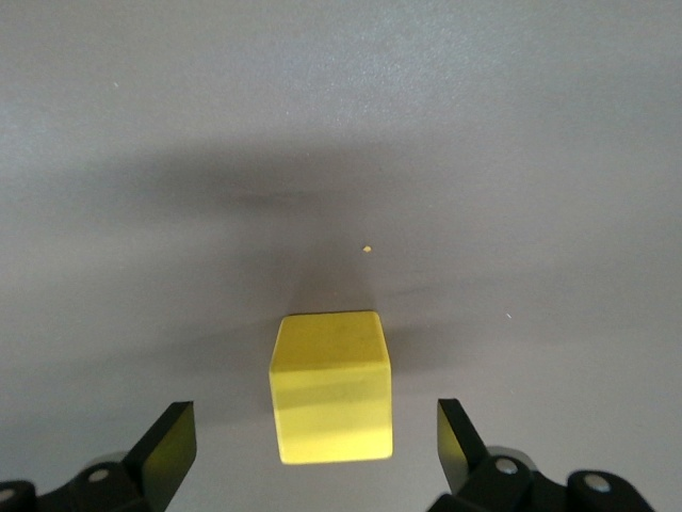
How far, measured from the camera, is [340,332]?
0.637 feet

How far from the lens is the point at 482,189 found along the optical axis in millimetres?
195

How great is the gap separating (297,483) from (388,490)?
0.181ft

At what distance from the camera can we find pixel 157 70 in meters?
0.175

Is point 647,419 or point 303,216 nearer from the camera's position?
point 303,216

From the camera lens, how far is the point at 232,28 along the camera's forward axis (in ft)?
0.561

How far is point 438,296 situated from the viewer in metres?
0.211

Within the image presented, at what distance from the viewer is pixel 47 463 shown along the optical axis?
9.30 inches

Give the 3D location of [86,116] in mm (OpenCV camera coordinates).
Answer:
(-113, -62, 180)

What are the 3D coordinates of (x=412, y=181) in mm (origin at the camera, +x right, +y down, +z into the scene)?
(32, -35, 193)

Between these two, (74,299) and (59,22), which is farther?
(74,299)

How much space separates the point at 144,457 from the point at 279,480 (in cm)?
15.3

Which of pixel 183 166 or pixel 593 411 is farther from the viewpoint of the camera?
pixel 593 411

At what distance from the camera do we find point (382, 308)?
8.37 inches

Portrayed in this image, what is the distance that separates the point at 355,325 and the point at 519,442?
0.130m

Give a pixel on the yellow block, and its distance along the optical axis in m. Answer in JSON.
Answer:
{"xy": [331, 387], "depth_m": 0.170}

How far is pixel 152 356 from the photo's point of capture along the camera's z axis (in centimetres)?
21.7

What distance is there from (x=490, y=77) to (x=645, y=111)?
0.242 feet
